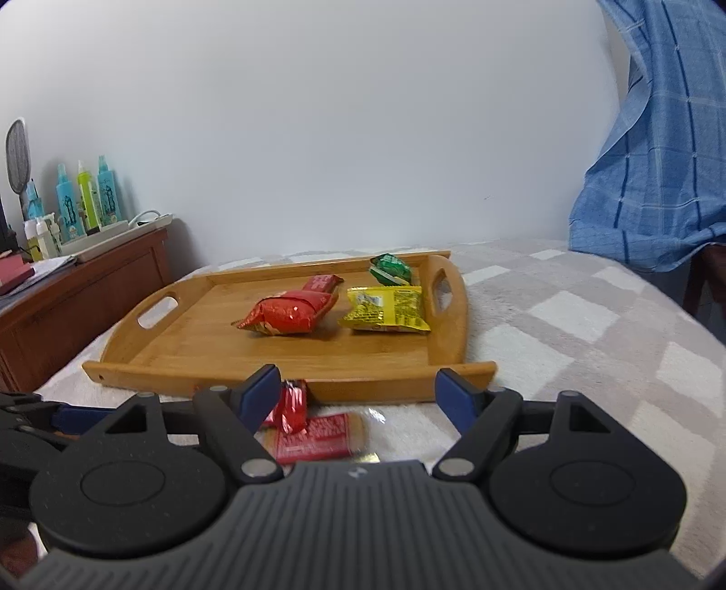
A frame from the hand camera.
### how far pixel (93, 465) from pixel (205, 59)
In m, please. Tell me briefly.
Taking depth into account, pixel (93, 465) and pixel (205, 59) are 0.807 m apart.

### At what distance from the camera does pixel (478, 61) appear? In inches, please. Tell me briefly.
The camera sees pixel (478, 61) at a depth of 20.1 in.

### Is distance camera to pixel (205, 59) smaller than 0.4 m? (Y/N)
N

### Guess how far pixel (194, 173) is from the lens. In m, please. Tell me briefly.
The estimated depth of pixel (194, 173) from the camera is 0.679 m.

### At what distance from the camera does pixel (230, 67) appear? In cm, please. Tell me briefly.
From where the picture was taken, pixel (230, 67) is about 57.3 cm away.

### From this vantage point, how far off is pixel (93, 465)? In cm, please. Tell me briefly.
Pixel (93, 465) has a depth from the camera of 4.4 cm.

